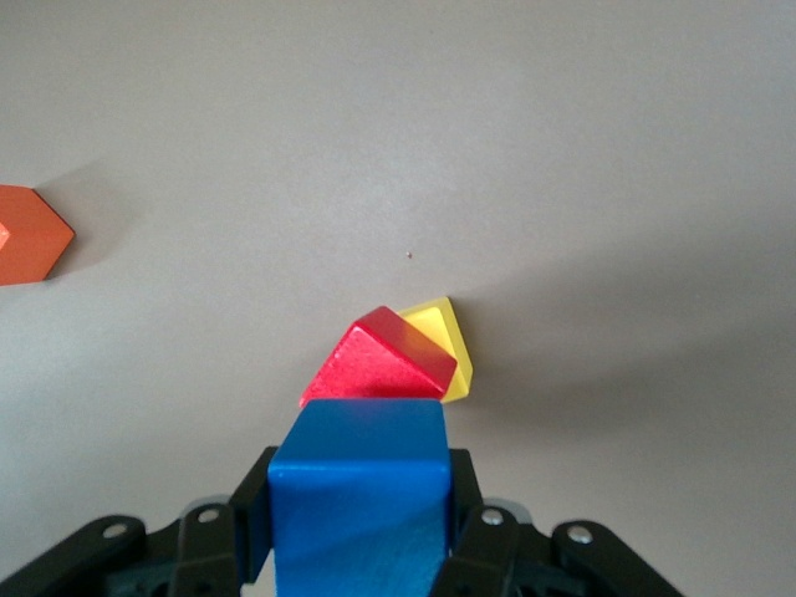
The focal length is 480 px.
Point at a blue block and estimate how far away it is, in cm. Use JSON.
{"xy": [361, 467], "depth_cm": 12.7}
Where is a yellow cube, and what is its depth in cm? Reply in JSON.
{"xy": [432, 317], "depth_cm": 24.8}
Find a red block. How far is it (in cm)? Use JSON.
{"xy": [382, 360], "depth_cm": 19.8}
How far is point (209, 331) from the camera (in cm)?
32.8
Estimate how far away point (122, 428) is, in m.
0.353
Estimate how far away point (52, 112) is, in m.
0.333
